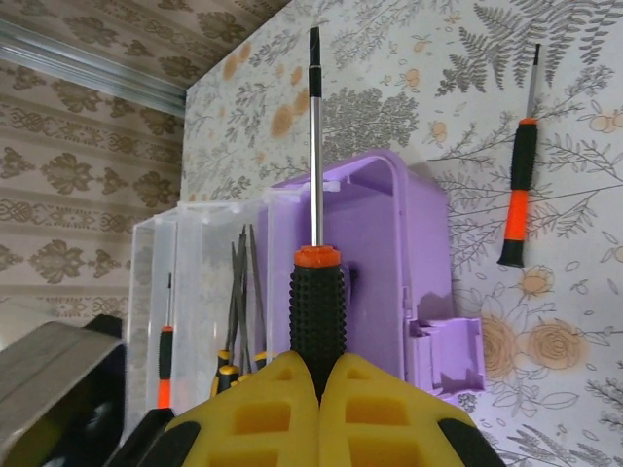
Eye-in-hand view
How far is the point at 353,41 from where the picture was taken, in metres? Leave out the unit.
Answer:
0.378
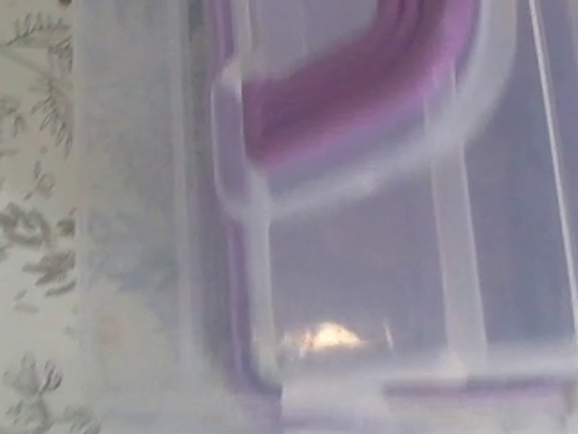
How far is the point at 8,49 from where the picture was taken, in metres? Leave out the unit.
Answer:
0.302
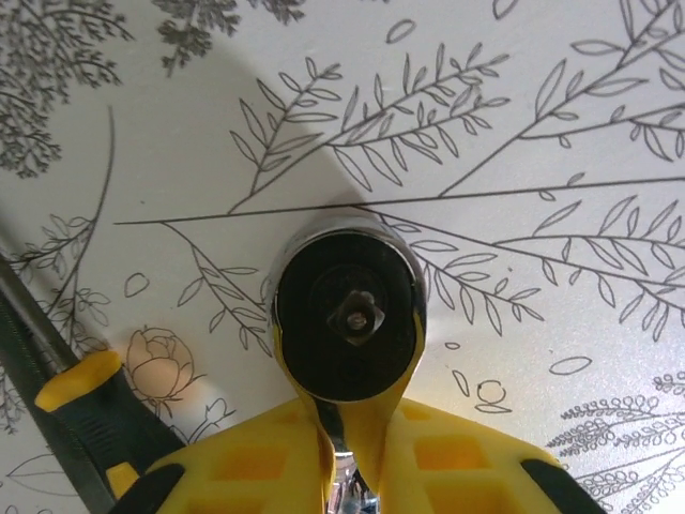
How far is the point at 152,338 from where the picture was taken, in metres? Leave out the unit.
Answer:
0.092
